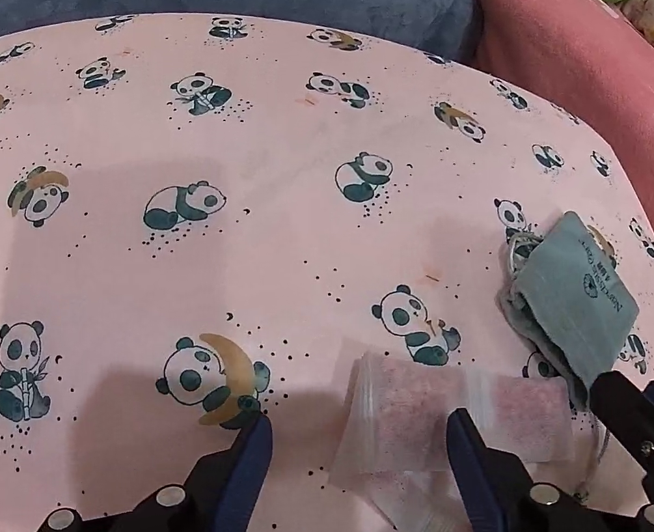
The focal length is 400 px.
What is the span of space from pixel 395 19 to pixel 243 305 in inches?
17.45

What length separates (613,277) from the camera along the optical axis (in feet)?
0.613

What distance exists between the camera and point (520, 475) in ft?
0.246

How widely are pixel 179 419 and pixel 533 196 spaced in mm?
210

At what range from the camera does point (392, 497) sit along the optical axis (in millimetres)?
114

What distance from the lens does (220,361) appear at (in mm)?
124

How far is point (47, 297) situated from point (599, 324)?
0.815ft

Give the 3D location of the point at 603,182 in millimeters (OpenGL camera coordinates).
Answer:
(208, 72, -250)

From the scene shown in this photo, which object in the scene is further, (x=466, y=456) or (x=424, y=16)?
(x=424, y=16)

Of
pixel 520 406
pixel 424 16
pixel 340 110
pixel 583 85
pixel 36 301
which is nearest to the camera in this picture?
pixel 36 301

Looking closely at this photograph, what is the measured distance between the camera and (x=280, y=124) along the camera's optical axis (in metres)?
0.182

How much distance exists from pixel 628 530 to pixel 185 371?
0.425 ft

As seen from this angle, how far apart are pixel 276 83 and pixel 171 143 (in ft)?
0.222

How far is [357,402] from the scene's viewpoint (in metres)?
0.125

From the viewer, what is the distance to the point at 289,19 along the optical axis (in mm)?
364

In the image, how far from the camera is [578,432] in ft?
0.466

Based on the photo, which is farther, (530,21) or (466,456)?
(530,21)

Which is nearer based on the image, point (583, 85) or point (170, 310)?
point (170, 310)

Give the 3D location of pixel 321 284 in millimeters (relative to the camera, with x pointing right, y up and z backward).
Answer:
(-2, -7, -147)

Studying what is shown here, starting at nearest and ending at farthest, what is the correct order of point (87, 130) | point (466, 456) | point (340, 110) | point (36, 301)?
1. point (466, 456)
2. point (36, 301)
3. point (87, 130)
4. point (340, 110)

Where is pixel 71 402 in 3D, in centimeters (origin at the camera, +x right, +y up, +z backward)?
(-8.4, -4.1, -10.5)

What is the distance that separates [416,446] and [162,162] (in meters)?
0.149

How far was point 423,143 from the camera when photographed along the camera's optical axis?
0.201m
